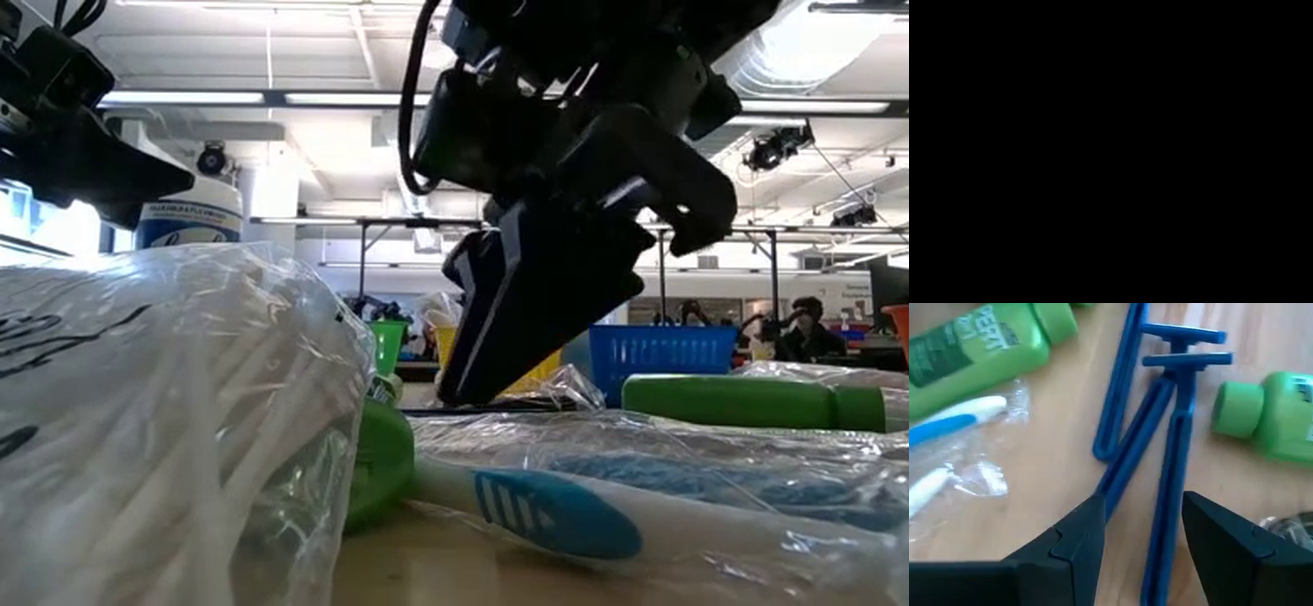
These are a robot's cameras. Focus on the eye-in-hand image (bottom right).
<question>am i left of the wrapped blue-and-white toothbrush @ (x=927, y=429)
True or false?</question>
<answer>false</answer>
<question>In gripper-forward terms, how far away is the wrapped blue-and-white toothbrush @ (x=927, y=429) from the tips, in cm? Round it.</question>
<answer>3 cm forward.</answer>
